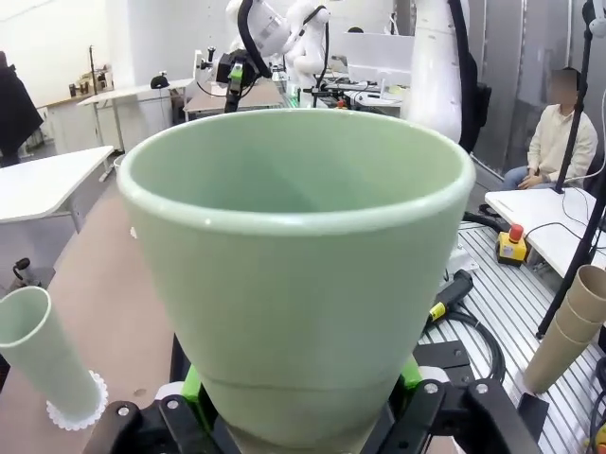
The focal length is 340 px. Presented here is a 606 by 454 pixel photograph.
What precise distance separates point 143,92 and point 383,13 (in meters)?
3.76

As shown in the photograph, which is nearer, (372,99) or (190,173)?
(190,173)

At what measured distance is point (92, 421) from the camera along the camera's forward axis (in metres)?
0.32

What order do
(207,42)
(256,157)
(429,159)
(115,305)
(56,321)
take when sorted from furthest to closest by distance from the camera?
(207,42), (115,305), (56,321), (256,157), (429,159)

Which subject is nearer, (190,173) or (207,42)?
(190,173)

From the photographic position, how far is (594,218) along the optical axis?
38.3cm

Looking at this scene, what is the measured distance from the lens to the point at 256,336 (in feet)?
0.21

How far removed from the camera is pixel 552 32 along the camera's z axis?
1958 mm

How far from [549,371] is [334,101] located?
2.16 meters

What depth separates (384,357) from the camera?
0.07 metres

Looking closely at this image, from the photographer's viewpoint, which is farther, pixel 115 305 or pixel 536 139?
pixel 536 139

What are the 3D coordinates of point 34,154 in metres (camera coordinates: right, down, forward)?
(-3.709, -1.054, 3.655)

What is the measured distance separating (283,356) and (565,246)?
1005 millimetres

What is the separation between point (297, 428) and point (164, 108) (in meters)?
4.29

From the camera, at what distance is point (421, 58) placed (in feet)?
1.82

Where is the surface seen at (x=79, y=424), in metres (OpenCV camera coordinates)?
(-0.271, 0.236, 0.306)

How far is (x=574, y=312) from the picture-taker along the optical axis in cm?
38.0

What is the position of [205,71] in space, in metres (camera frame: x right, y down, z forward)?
(-0.226, -0.376, 0.732)

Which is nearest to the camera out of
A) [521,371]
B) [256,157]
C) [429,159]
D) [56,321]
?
[429,159]

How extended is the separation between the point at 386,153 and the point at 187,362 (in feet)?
1.31

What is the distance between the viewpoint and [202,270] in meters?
0.06

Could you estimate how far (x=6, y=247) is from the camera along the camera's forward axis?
76.45 inches

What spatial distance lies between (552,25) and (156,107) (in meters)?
4.11
